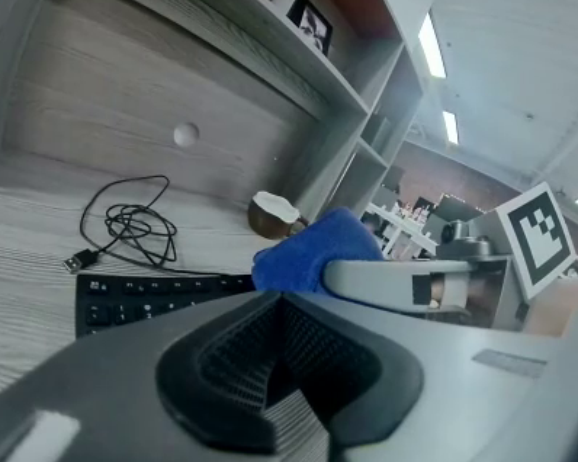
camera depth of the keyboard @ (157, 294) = 16.5 centimetres.
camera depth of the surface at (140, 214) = 27.0 centimetres.
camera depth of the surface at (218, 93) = 34.9 centimetres.
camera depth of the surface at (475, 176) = 411.8 centimetres.
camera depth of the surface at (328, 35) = 37.7 centimetres.
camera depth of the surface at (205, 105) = 34.9 centimetres.
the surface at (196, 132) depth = 37.3 centimetres.
